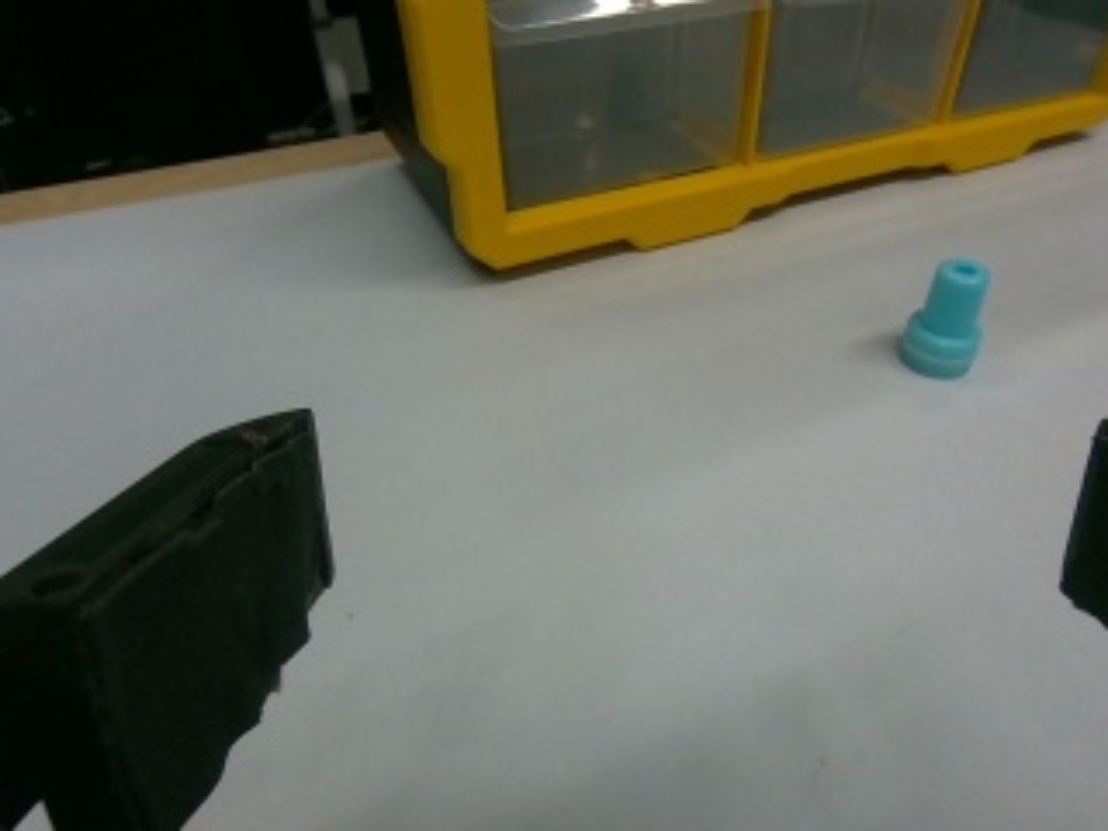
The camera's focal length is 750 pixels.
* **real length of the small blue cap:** 4 centimetres
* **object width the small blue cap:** 2 centimetres
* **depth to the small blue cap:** 26 centimetres
